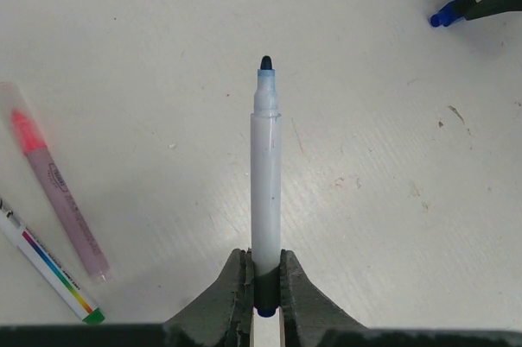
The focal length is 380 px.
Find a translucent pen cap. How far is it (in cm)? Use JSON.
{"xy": [5, 92], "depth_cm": 20.5}
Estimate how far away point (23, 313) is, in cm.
20.2
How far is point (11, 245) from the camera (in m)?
0.20
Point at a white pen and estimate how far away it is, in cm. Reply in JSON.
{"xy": [264, 116], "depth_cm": 10.3}
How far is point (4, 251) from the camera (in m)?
0.20
